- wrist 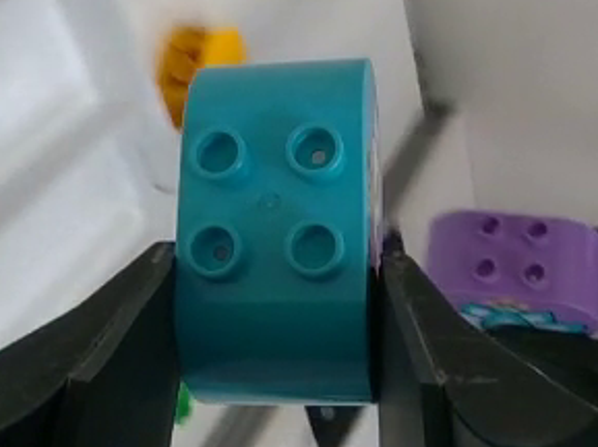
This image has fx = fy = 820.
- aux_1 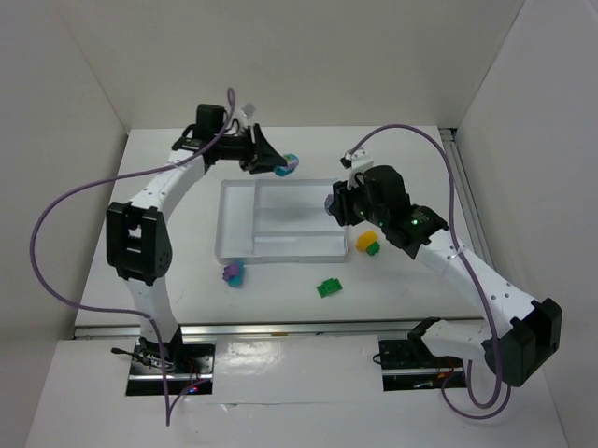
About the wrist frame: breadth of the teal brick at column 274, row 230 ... 3.3 cm
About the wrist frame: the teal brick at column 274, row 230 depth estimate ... 13.4 cm
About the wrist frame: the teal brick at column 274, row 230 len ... 5.8 cm
